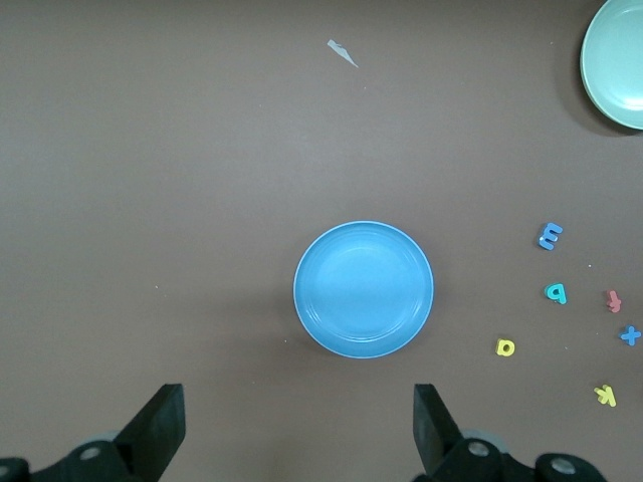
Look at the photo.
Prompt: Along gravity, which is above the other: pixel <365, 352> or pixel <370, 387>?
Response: pixel <365, 352>

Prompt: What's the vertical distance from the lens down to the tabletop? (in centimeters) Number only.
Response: 56.4

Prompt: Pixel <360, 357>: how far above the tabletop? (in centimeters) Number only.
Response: 2.4

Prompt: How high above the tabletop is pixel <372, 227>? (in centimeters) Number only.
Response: 1.9

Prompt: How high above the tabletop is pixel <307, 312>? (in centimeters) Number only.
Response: 1.8

